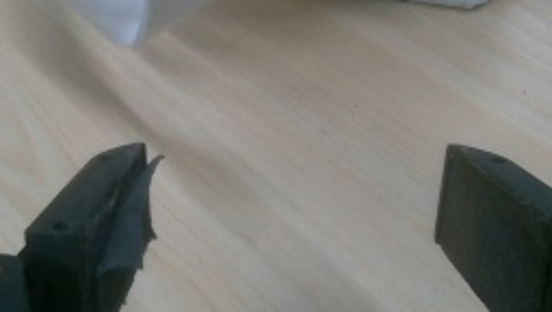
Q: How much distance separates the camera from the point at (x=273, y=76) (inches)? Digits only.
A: 7.1
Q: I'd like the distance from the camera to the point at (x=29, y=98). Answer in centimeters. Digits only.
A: 17.4
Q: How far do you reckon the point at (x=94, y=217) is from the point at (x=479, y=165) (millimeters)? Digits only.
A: 68
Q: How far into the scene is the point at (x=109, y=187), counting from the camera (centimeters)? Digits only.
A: 7.6
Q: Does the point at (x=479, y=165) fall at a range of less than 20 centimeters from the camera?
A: Yes
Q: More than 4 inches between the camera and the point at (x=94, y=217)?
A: No
